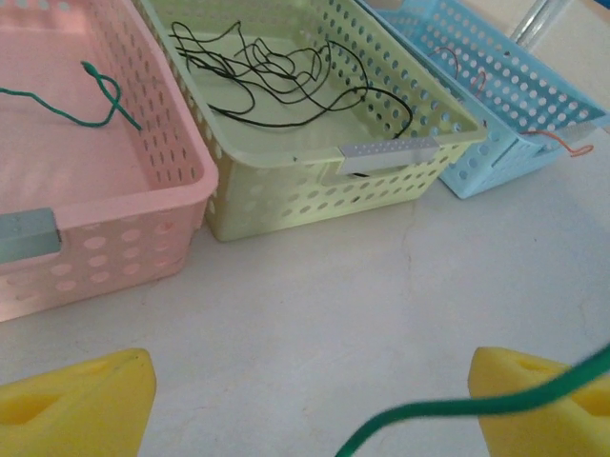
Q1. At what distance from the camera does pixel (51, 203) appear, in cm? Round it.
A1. 22 cm

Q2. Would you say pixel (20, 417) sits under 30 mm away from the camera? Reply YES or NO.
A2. NO

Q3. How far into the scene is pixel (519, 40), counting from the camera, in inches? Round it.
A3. 28 in

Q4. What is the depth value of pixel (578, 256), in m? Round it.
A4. 0.36 m

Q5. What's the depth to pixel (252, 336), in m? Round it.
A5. 0.21 m

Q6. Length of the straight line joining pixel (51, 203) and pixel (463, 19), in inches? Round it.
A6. 21 in

